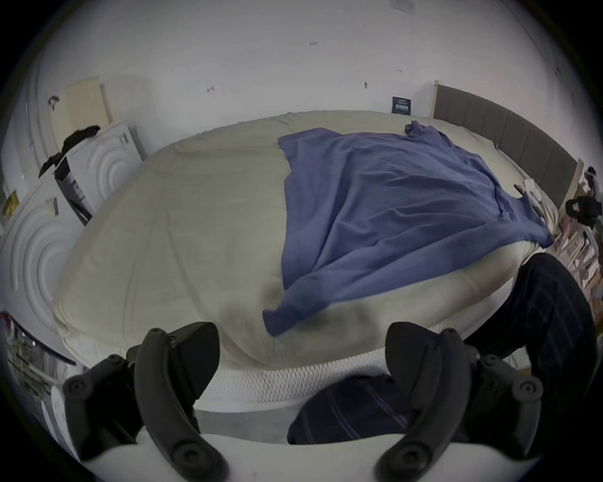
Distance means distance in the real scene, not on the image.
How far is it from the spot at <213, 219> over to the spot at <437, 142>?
66.6cm
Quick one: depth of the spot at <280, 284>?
17.4cm
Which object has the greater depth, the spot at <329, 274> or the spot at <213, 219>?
The spot at <213, 219>
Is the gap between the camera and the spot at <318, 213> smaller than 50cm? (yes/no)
Yes
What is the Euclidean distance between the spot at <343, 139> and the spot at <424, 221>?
31.0cm
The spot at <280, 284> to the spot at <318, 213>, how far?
10.9cm
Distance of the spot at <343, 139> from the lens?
39.9cm
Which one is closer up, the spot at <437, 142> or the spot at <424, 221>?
The spot at <424, 221>
